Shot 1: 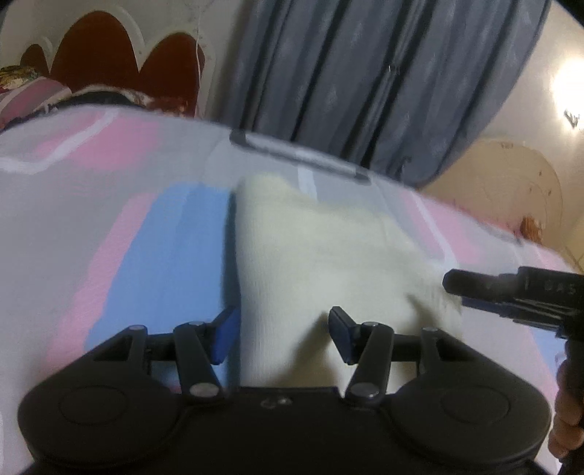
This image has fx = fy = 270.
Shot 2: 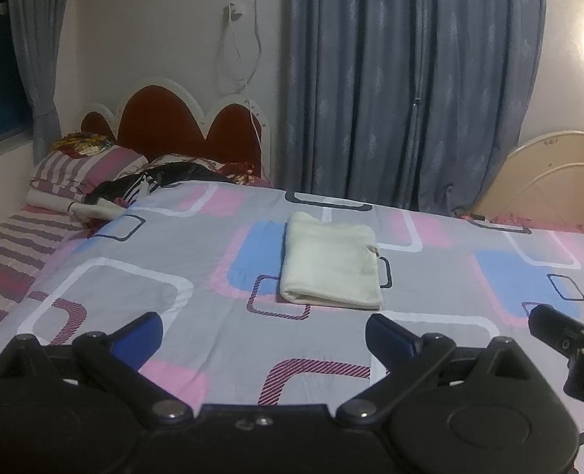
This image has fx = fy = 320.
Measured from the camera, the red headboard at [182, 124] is 173 cm away.
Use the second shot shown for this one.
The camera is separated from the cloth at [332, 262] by 63 cm.
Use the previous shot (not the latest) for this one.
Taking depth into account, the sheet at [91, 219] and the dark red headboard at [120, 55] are 129 cm apart.
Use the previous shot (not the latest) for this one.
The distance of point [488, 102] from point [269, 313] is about 151 cm.
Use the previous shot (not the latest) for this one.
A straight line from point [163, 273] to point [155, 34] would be 131 cm long.
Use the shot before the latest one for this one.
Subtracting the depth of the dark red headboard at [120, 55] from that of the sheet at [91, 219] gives -67 cm.
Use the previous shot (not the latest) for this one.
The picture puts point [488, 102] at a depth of 93 cm.
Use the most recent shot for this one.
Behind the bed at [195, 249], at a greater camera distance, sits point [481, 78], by 63 cm.
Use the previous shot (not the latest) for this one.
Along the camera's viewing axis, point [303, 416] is 5 cm out.
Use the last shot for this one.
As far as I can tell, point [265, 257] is 68 cm from the camera.
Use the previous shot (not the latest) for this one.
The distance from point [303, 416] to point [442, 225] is 50 cm.
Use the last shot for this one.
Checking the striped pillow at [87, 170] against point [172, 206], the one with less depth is point [172, 206].
